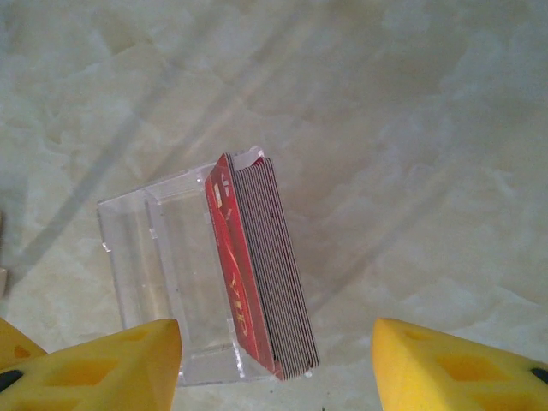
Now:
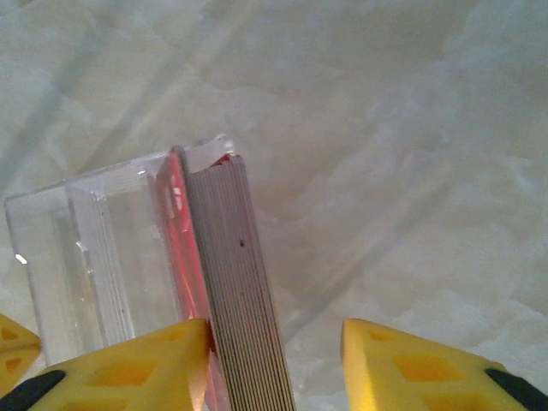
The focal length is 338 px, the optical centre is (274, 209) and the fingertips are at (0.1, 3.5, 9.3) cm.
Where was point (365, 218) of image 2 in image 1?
[376, 218]
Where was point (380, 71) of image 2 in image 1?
[389, 102]
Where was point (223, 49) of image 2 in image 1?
[265, 86]
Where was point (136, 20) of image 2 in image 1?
[200, 64]
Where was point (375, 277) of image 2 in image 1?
[384, 266]
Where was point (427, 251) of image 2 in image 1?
[427, 245]
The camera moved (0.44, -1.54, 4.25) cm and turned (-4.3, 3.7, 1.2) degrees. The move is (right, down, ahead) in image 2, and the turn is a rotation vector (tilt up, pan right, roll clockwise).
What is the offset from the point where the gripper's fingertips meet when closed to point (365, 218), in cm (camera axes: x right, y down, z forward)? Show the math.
Match in image 1: (376, 218)
Lens distortion: small
Without the rotation = (376, 218) rotated by (4.3, -3.7, -1.2) degrees = (353, 191)
Parallax in y = 191 - 218 = -27 px
Pixels from centre = 191 - 209 = -18 px
Depth = (focal length · move down - pixels from centre · move ahead) / parallax = (338 · (-1.54) - (-18) · 4.25) / (-27) = (-520.52 - (-76.5)) / (-27) = -444.02 / (-27) = 16.4 cm
Right of the camera = (x - centre x) · depth / focal length = (365 - 274) · 16.4 / 338 = 4.4 cm
Down from the camera = (y - centre y) · depth / focal length = (218 - 209) · 16.4 / 338 = 0.4 cm
Offset = (right, down, depth) - fingertips = (4.4, 0.4, 16.4) - (0.1, 3.5, 9.3) = (4.3, -3.1, 7.1) cm
Between the fingers? no
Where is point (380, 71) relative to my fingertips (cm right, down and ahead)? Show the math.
Match in image 1: (389, 102)
Lens distortion: small, but the shift is too small to rely on once the turn is undone
Depth ≈ 15.9 cm
Right of the camera = (x - centre x) · depth / focal length = (380 - 274) · 15.9 / 338 = 5.0 cm
Down from the camera = (y - centre y) · depth / focal length = (71 - 209) · 15.9 / 338 = -6.5 cm
Offset = (right, down, depth) - fingertips = (5.0, -6.5, 15.9) - (0.1, 3.5, 9.3) = (4.9, -10.0, 6.6) cm
Between the fingers? no
